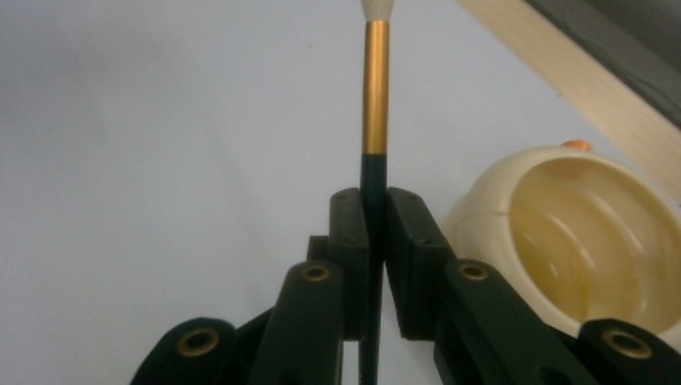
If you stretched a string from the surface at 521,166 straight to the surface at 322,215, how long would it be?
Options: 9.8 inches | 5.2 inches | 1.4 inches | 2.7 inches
5.2 inches
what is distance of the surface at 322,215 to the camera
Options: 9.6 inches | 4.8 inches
9.6 inches
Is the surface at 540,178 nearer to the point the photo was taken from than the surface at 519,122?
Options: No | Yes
Yes
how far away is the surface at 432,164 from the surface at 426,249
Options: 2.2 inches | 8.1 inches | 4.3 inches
8.1 inches
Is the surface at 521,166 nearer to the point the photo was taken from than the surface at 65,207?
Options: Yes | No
Yes
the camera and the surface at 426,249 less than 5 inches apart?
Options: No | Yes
Yes
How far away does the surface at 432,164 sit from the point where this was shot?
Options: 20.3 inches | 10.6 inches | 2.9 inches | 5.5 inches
10.6 inches
